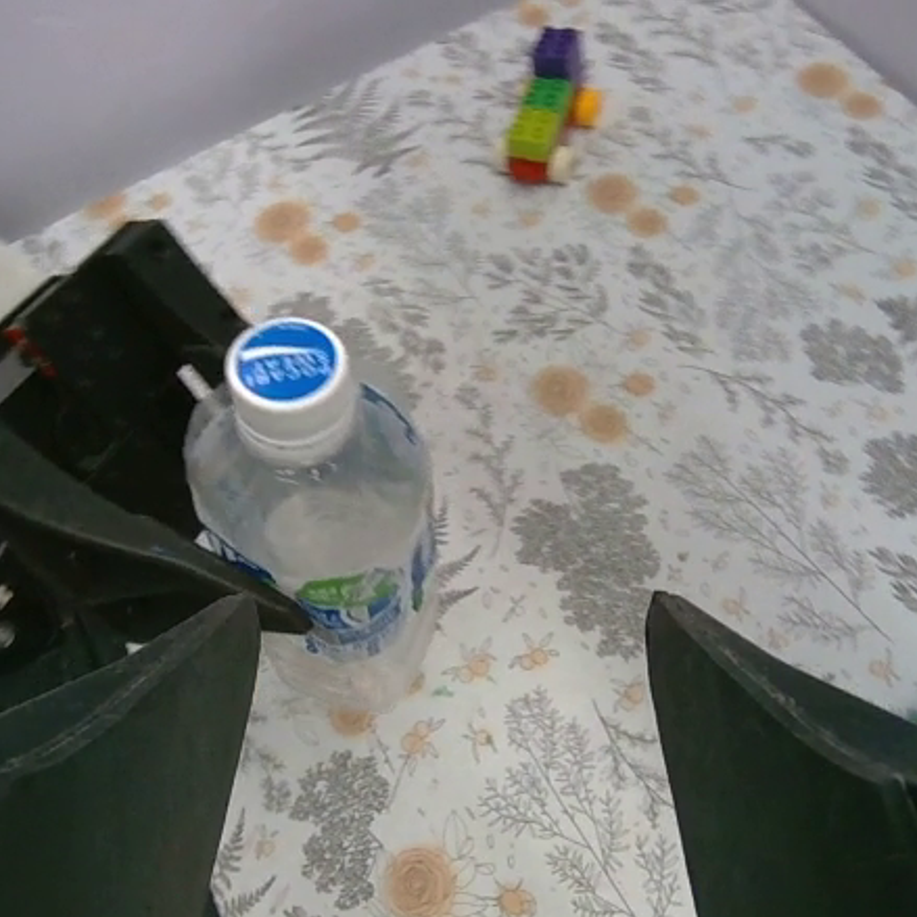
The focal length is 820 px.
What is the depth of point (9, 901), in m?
0.068
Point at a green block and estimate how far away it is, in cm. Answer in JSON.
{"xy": [531, 140], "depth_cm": 61.2}
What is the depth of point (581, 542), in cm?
52.5
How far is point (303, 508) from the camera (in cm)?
21.6
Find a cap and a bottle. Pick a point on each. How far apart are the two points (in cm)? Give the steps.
Cap: at (289, 377), depth ≈ 19.4 cm
Bottle: at (308, 471), depth ≈ 20.9 cm
Offset in the image plane ≈ 2.2 cm
Depth offset = 20.9 - 19.4 = 1.5 cm
Total distance = √(offset in the image plane² + depth offset²) = √(2.2² + 1.5²) = 2.7 cm
